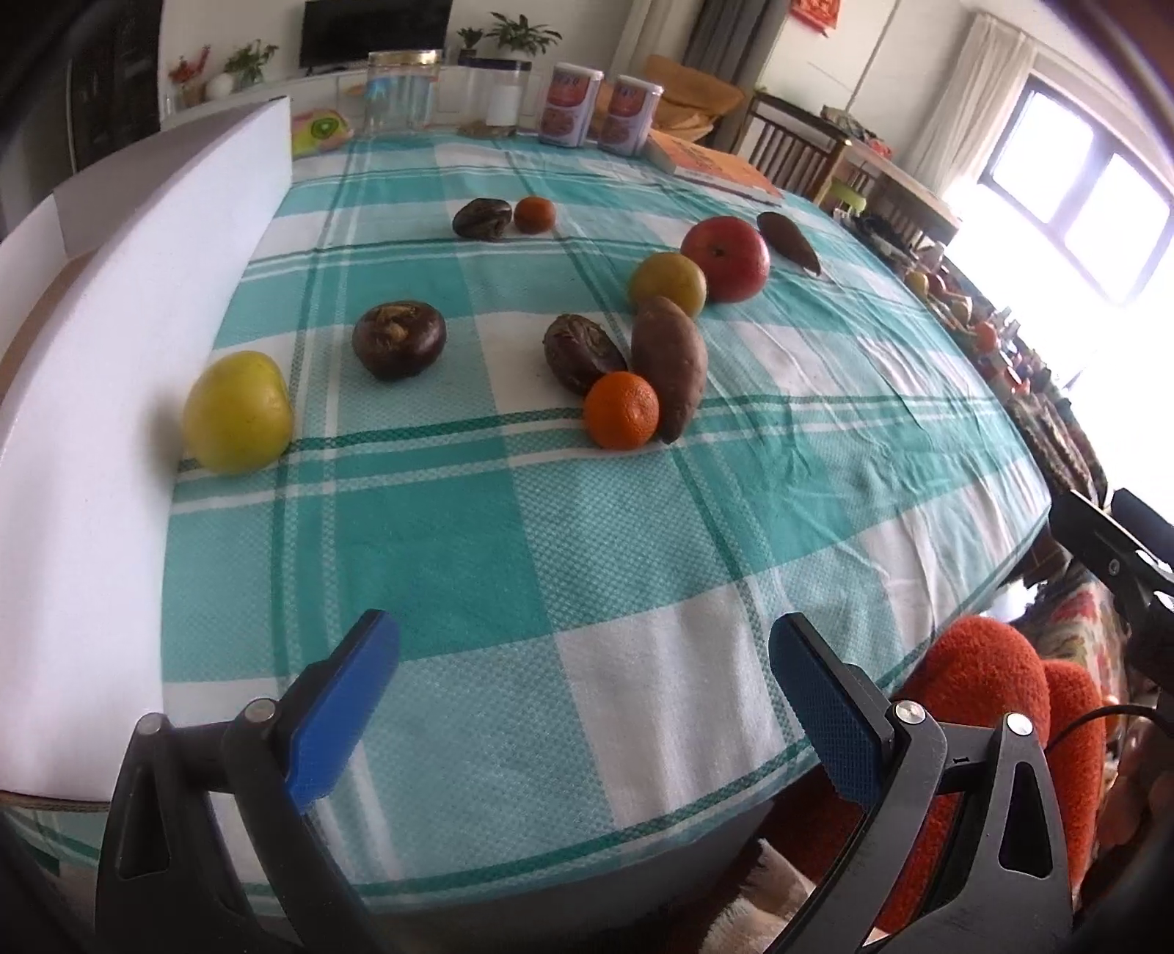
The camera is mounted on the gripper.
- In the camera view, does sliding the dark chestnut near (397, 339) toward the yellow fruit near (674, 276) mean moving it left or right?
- Right
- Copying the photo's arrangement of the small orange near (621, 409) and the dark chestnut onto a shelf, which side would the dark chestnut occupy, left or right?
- Left
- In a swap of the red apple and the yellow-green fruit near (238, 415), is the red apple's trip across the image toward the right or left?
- Left
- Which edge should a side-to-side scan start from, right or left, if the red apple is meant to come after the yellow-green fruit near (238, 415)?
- Left
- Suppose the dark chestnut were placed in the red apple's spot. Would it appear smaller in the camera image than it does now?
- Yes
